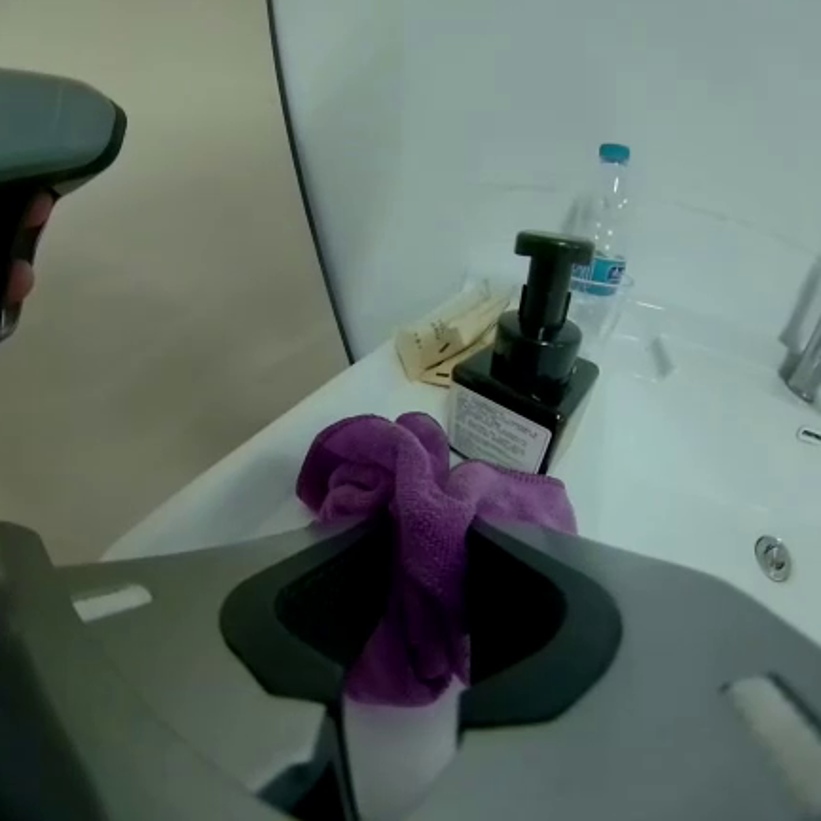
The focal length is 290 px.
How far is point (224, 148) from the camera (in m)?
0.347
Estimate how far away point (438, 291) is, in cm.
47.9
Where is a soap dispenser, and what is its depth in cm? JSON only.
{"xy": [520, 395], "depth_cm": 14.2}
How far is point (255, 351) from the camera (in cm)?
48.2
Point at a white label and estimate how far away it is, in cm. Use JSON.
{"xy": [486, 431], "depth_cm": 16.2}
